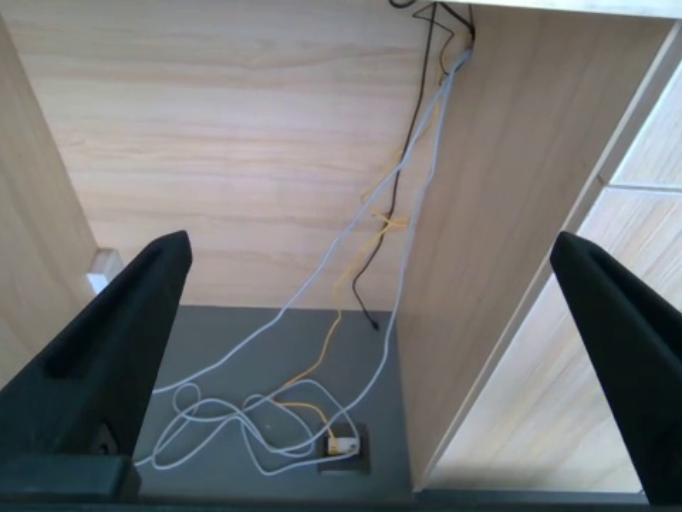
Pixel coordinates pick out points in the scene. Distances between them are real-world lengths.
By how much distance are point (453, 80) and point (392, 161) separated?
0.190 m

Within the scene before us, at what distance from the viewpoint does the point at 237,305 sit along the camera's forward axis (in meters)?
1.216

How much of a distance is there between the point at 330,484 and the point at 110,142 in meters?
0.792

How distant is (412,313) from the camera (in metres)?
1.016

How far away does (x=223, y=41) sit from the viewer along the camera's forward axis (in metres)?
0.768

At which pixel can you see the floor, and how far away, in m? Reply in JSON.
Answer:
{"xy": [257, 413], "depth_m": 1.045}

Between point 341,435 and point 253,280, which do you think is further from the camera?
point 253,280

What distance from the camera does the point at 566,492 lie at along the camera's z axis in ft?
2.862

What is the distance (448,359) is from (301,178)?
441mm

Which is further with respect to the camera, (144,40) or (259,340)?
(259,340)

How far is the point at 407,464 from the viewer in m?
0.996

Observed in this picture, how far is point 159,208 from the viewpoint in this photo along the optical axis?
1001 millimetres

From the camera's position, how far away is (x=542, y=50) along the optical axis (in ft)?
1.635

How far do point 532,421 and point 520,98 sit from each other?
431 mm

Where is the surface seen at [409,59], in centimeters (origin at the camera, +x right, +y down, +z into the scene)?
(11.1, -31.6, 78.0)

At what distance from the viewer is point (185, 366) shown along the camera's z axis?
1.102m

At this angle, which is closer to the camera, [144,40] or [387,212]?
[144,40]

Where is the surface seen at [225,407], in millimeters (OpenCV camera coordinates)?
(-255, 335, 1047)
